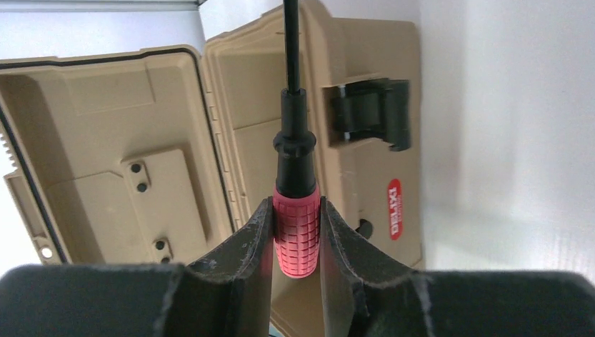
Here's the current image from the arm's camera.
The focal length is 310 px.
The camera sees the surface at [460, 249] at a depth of 15.0 inches.
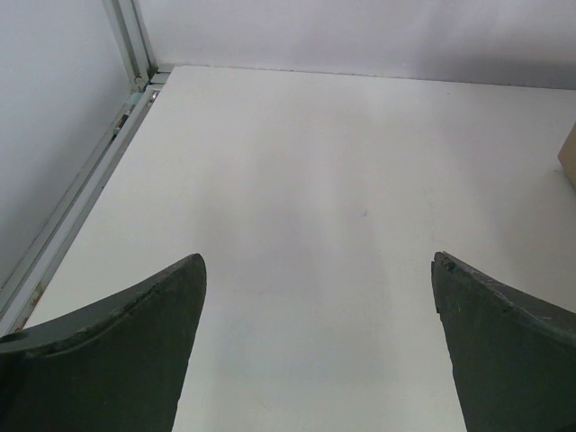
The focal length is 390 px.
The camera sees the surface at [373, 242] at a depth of 12.6 inches.
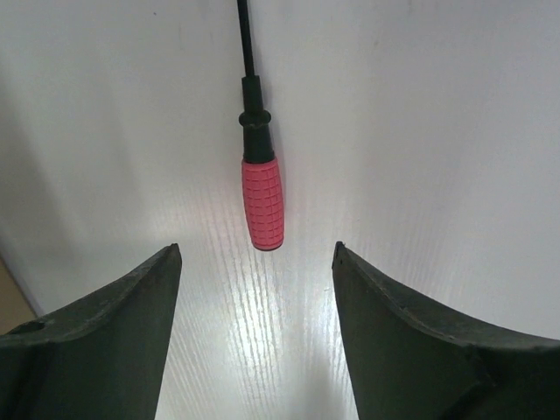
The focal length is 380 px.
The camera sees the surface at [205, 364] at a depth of 12.2 inches.
